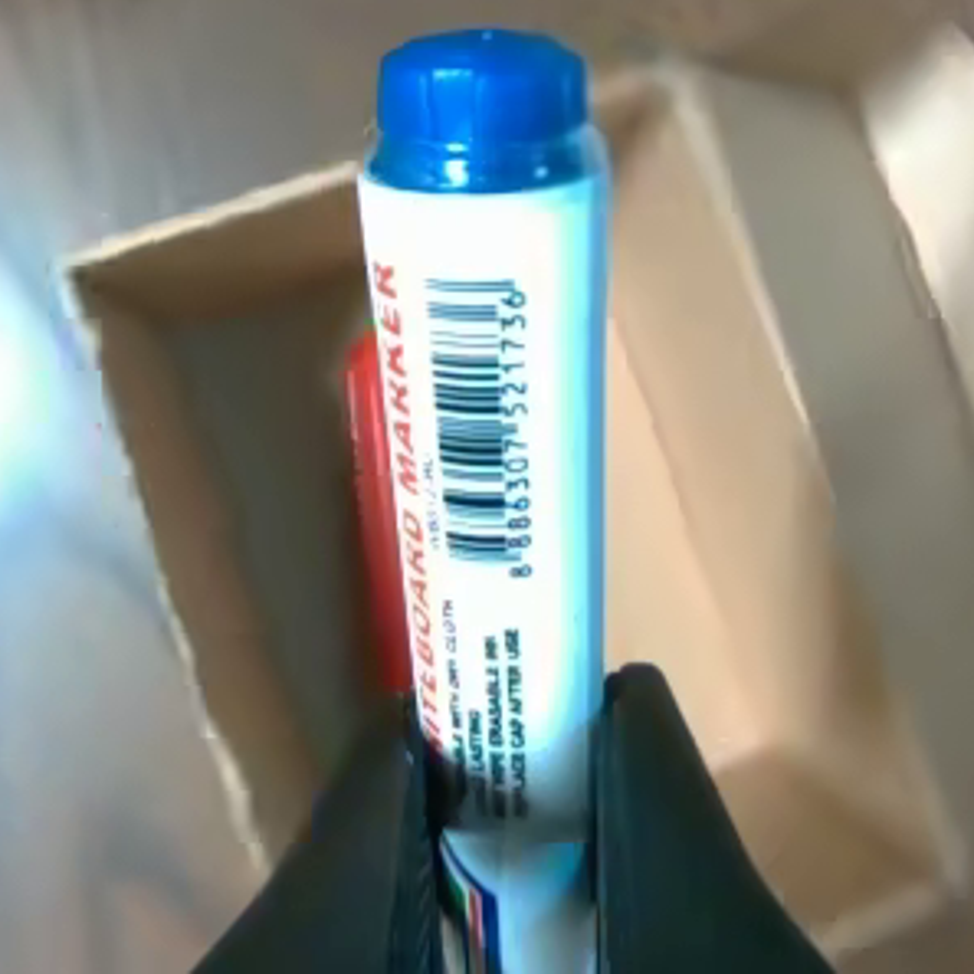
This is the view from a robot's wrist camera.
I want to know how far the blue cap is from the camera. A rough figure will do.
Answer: 0.06 m
